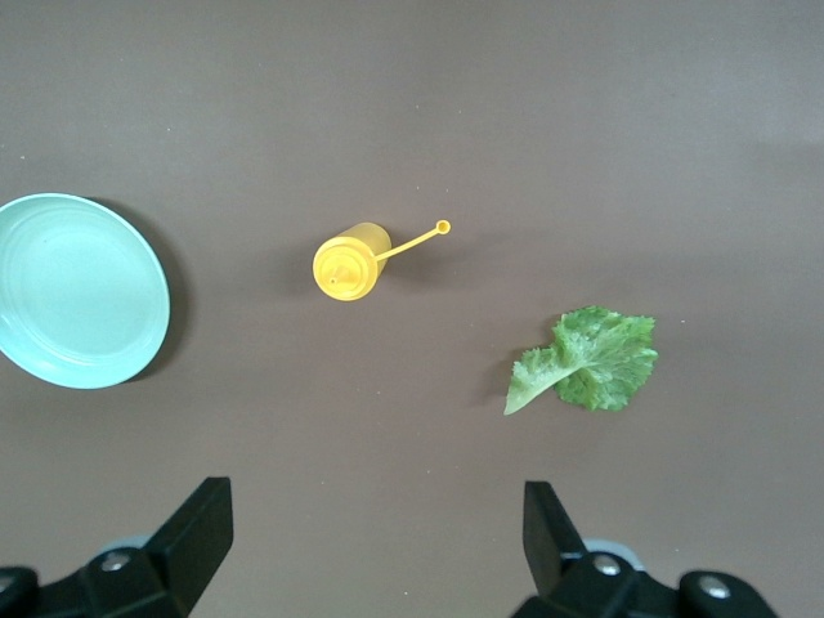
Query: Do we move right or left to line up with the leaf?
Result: Right
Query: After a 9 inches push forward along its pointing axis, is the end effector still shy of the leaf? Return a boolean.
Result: True
